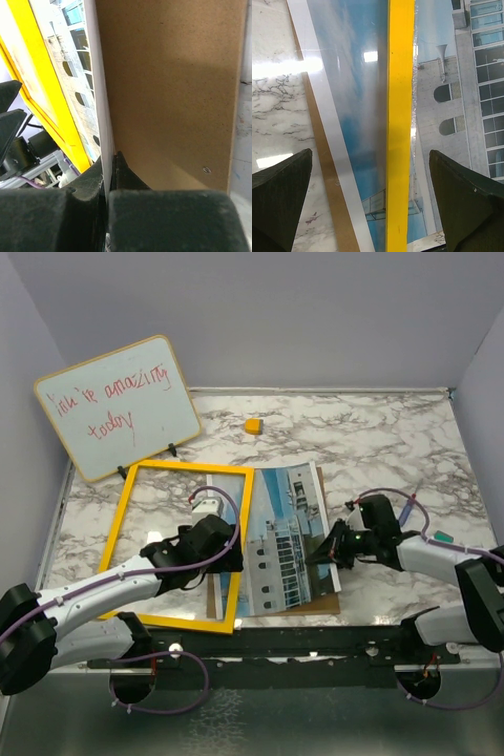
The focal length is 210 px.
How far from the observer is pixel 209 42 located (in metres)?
0.082

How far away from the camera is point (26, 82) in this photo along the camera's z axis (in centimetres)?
49.1

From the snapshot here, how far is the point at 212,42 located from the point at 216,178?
0.248 feet

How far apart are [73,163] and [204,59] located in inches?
13.10

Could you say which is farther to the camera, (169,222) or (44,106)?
(44,106)

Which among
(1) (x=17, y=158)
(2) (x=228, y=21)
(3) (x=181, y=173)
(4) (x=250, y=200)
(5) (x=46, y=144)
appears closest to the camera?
(2) (x=228, y=21)

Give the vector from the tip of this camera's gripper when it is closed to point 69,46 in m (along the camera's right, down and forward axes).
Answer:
(-0.043, -0.092, 0.034)

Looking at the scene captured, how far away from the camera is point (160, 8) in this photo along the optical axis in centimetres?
9.1

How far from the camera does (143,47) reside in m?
0.112

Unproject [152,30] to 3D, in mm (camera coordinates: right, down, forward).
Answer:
(13, -47, 101)

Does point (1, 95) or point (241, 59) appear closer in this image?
point (241, 59)

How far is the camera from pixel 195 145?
11.9cm

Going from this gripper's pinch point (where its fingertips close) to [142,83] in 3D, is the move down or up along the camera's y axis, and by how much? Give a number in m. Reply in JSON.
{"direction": "up", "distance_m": 0.047}

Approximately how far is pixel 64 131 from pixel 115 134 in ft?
0.430

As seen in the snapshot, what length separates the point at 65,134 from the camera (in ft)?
1.000

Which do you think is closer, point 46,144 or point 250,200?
point 250,200

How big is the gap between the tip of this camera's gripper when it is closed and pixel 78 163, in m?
0.215

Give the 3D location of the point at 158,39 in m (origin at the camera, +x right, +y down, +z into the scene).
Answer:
(0.016, -0.042, 0.101)

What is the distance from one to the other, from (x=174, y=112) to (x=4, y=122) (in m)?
0.205

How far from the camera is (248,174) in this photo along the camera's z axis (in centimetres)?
10.3

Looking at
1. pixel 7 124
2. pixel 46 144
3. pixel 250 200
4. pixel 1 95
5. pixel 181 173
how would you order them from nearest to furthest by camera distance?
pixel 250 200 → pixel 181 173 → pixel 7 124 → pixel 1 95 → pixel 46 144

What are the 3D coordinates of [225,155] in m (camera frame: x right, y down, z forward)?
(0.051, 0.015, 0.105)

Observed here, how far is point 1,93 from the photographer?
1.002ft

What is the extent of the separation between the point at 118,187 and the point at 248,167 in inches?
2.61

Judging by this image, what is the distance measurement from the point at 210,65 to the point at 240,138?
0.037 meters

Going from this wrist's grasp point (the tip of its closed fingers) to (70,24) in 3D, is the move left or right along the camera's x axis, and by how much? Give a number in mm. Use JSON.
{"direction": "left", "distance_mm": 36}

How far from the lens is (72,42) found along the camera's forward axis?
0.174 metres
